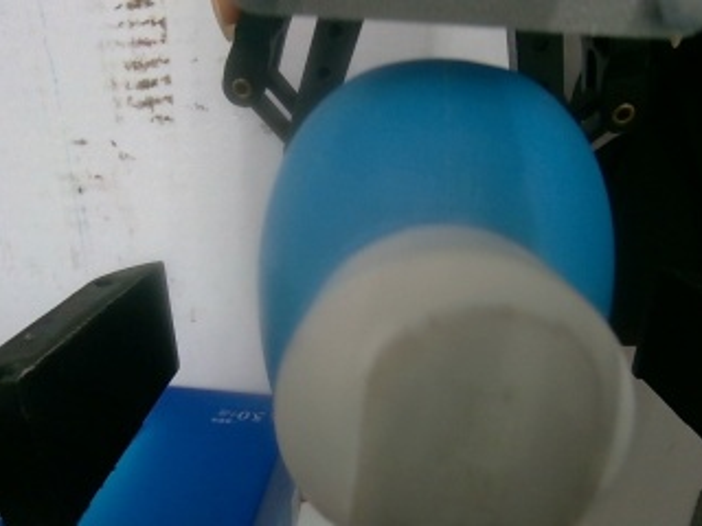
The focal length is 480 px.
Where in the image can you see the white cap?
(450, 384)

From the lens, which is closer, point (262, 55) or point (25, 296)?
point (262, 55)

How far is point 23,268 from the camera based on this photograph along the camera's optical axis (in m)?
0.342

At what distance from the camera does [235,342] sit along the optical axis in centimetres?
34.3

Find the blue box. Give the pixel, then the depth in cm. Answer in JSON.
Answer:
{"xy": [187, 461], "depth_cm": 28.3}

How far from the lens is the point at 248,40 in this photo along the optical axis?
9.5cm

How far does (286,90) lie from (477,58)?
20.2cm

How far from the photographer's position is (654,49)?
1.345ft

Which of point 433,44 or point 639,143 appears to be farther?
point 639,143

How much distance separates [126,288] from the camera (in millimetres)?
101

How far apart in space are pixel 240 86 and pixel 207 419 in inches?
10.62

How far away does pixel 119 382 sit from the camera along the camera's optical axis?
0.097 m

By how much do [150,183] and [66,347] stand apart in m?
0.257

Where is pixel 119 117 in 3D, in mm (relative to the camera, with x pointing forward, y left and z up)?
(304, 148, 93)

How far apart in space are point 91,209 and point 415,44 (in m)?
0.238

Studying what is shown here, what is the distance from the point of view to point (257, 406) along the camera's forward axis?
0.336m

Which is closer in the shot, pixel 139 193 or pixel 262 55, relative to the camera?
pixel 262 55

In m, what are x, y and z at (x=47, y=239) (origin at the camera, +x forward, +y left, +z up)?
(0.334, 0.213, 0.016)

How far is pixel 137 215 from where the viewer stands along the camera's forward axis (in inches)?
12.69
